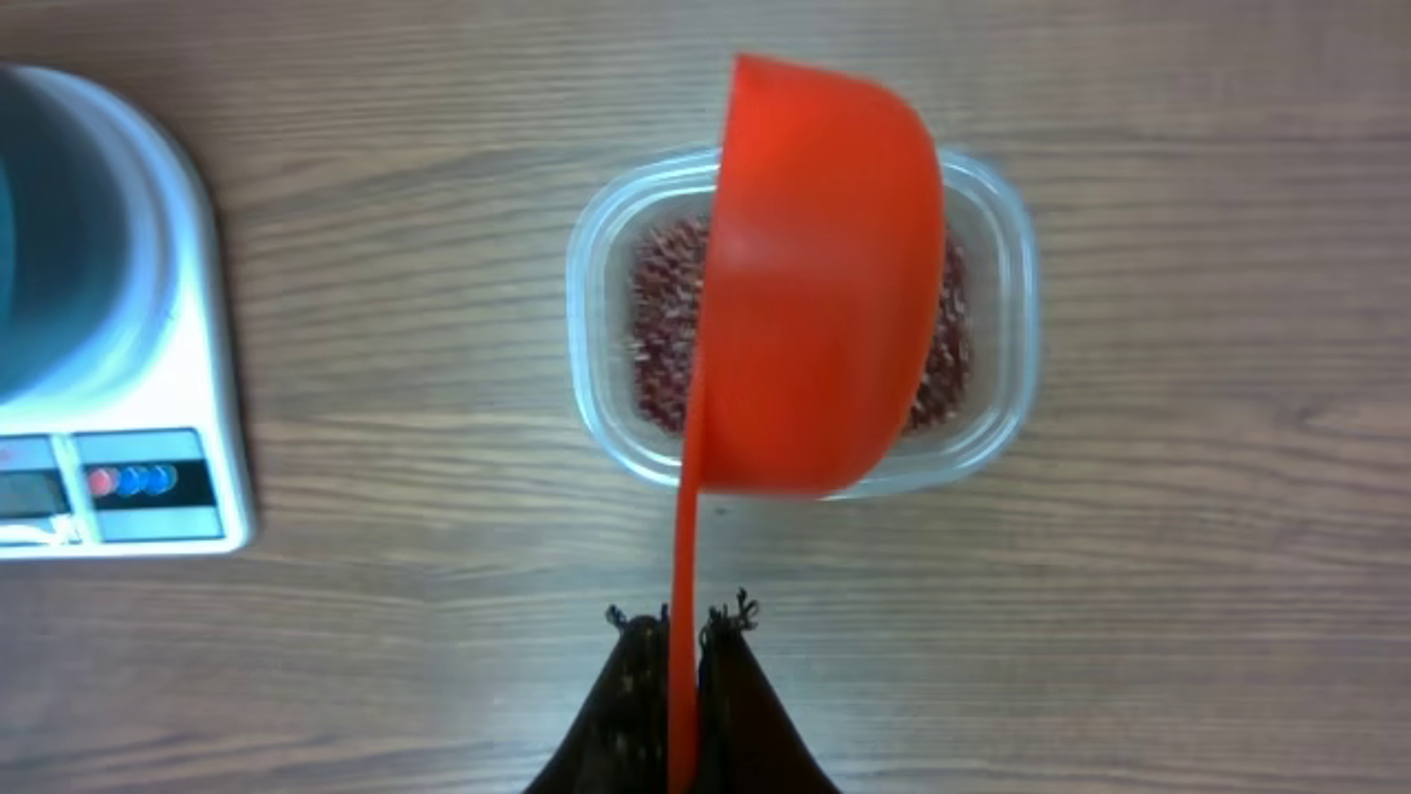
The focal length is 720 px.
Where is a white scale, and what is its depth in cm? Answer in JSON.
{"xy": [124, 475], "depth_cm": 32.9}
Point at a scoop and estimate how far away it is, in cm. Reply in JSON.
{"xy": [825, 254], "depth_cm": 9.9}
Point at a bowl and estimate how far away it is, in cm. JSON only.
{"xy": [658, 195], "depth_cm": 24.6}
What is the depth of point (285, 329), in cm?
33.5
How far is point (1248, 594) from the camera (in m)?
0.31
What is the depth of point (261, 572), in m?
0.35
